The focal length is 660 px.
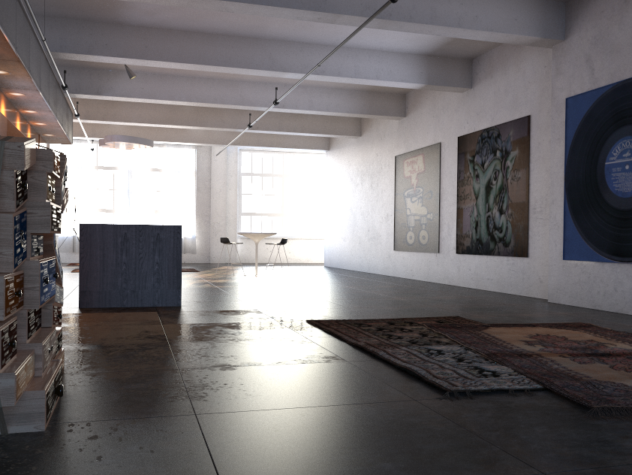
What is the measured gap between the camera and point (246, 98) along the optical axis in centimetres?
1343

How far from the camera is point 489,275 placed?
10895mm

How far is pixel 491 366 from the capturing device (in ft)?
13.6

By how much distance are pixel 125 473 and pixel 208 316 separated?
4.69m

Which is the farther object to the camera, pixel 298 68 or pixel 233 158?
pixel 233 158

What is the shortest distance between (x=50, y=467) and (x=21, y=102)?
845 centimetres

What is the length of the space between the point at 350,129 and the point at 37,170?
14204 mm

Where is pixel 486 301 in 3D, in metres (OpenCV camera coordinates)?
(2.33, 0.87, 9.01)

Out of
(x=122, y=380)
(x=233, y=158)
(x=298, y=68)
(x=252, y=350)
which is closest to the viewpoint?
(x=122, y=380)

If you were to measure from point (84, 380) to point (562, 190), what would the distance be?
685 centimetres

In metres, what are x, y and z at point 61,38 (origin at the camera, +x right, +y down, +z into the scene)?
(-3.69, -2.87, 9.77)

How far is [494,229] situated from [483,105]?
2131mm

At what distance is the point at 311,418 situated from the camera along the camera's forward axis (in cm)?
302

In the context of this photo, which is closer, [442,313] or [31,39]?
[442,313]

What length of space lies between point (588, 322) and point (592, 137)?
8.53 feet

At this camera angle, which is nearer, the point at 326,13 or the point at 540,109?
the point at 326,13

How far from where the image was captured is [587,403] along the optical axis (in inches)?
125

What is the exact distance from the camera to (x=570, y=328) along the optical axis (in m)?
6.00

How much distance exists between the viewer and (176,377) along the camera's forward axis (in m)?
3.88

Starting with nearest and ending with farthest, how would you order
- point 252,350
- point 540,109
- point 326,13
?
point 252,350
point 326,13
point 540,109

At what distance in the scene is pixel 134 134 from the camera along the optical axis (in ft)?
60.4

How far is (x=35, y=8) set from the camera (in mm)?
9398

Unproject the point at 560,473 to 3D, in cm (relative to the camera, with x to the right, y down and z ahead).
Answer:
(86, 83, 230)
